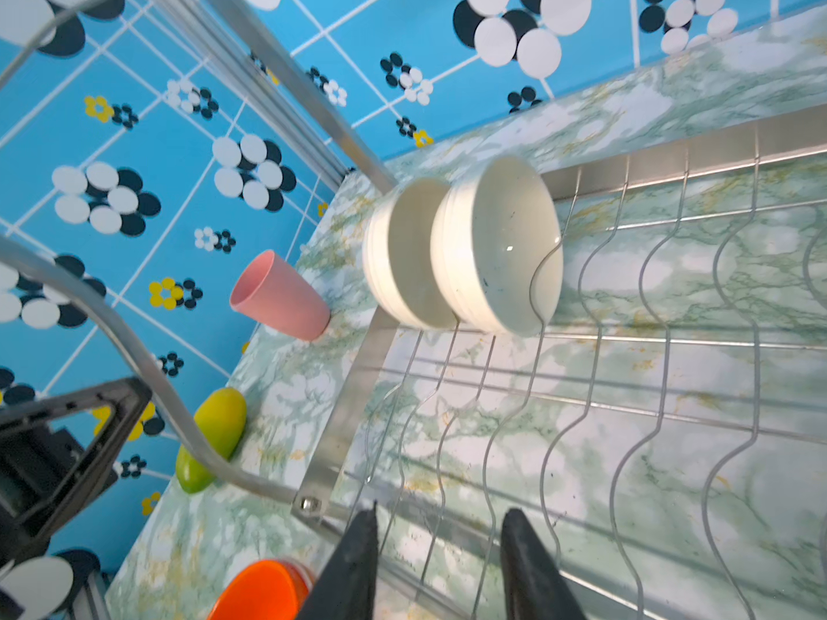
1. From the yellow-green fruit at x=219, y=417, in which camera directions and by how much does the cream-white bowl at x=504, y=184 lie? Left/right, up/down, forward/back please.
0.311 m right, 0.203 m up, 0.223 m back
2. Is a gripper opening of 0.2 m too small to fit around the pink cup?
no
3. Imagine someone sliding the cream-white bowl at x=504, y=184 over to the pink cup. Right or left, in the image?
left
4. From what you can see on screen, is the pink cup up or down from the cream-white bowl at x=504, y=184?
down
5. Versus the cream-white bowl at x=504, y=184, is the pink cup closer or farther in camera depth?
farther
